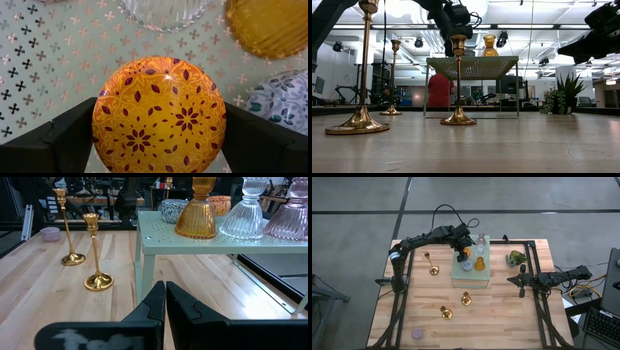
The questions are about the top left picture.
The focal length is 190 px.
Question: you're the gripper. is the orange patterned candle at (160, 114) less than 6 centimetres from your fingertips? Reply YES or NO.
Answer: YES

